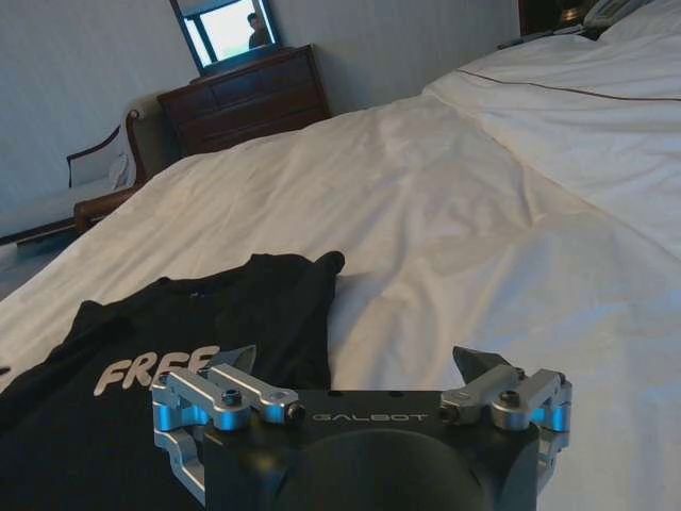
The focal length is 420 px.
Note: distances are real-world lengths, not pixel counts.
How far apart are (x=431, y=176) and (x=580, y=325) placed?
0.452 metres

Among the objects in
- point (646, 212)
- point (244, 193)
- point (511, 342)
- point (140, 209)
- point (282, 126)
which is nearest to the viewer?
point (511, 342)

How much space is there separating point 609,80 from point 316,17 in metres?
2.967

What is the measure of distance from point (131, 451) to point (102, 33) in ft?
12.327

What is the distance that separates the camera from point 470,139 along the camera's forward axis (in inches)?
35.19

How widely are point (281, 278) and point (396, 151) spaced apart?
49.2 centimetres

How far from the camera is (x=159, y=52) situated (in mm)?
3253

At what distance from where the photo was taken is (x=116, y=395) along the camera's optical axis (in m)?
0.476

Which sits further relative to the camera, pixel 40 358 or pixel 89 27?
pixel 89 27

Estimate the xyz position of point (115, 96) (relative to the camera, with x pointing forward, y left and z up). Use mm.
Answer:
(3405, 1817, 1345)

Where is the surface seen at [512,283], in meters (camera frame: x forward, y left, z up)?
(0.443, -0.188, -0.026)

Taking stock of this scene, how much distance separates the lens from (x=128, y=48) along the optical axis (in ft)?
10.620

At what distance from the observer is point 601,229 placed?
19.15 inches

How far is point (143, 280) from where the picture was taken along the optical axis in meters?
0.754

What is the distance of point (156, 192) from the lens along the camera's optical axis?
1.366m

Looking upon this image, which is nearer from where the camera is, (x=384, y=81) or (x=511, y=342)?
(x=511, y=342)

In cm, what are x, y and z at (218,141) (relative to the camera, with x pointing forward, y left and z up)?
(311.9, 88.0, 88.9)

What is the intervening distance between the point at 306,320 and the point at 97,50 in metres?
3.744

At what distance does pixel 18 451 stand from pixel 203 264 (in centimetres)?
36.3

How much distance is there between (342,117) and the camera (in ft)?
5.117

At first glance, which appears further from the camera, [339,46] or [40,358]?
[339,46]

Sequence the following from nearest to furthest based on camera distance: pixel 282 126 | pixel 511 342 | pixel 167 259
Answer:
pixel 511 342, pixel 167 259, pixel 282 126

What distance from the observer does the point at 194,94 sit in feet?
9.724
